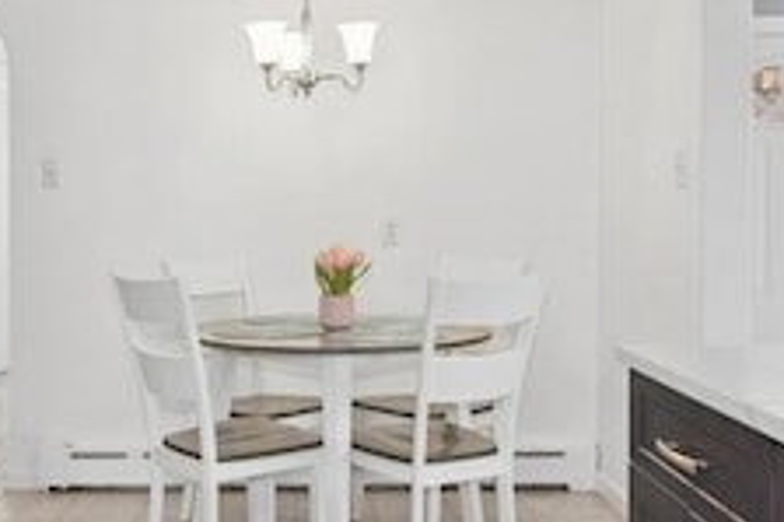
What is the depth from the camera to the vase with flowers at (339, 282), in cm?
439.5
